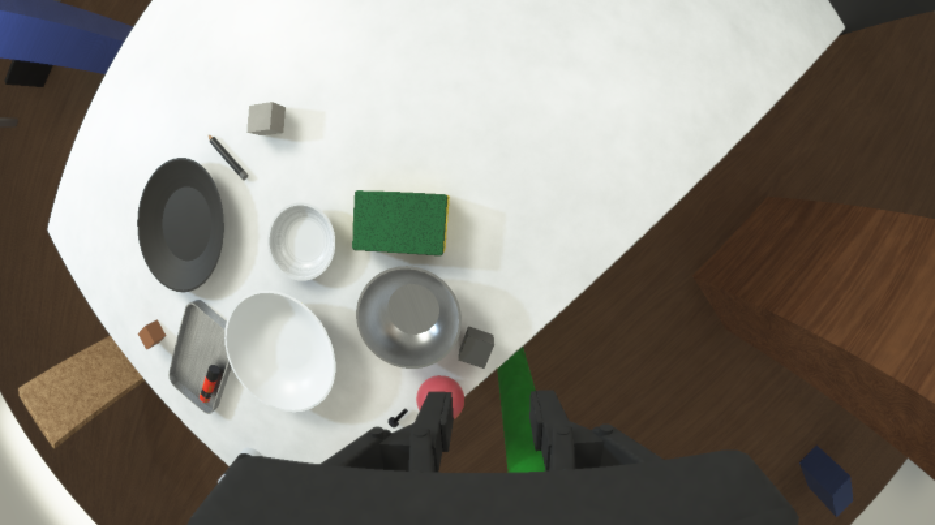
What's the remaining forward stroke to the cube seen at [266, 119] (cm)? Just the number.
Answer:
23.6
Robot self-check: advance 20 cm in gripper direction; still short of the bowl seen at [279, 351]? (yes/no)
Answer:
yes
Please find the distance between the sponge seen at [400, 222] and the gripper's fingertips. Answer in cm. Just the number.
Answer:
26.5
Going 60 cm along the direction the fingers point: short of the bolt still? (yes/no)
Answer:
no
Should the hand be moved left or right to match up with the cube seen at [266, 119]?
Answer:
left
Which way, and how far, should the hand shift sideways to be centered on the bolt (cm)?
Answer:
left: 11.8
Give the along-axis distance from the fingertip plane to the ball. Answer in cm. Just the number.
Answer:
23.3
Need to know: does aligning with the ball require a leftward move of the jaws? (yes/no)
Answer:
yes
